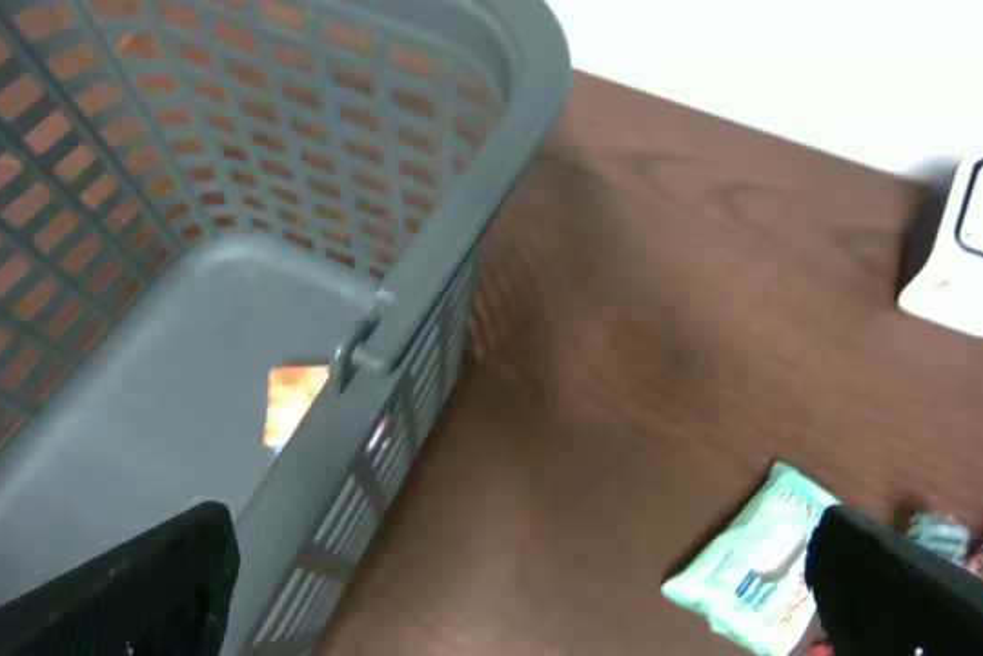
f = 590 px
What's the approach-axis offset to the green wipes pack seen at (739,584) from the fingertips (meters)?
Something like 0.188 m.
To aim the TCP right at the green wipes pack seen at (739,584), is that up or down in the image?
Down, in the image.
